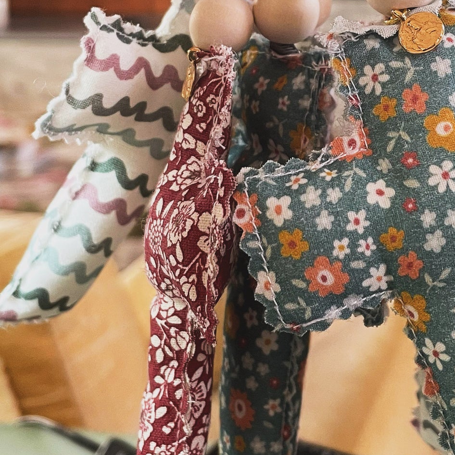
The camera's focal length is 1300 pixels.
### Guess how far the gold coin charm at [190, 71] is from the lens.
Roughly 35.9 centimeters

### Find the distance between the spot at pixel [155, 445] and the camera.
Roughly 36.3 centimeters

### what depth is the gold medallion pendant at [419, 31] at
Roughly 33.3 centimeters

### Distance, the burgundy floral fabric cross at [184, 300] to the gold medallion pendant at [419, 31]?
Roughly 9.6 centimeters

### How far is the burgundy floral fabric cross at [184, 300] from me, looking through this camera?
Roughly 35.0 centimeters

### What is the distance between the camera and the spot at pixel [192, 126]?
Roughly 35.4 centimeters

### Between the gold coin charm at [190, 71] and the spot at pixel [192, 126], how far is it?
Roughly 1.6 centimeters

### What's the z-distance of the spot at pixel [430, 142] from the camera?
Roughly 33.0 centimeters

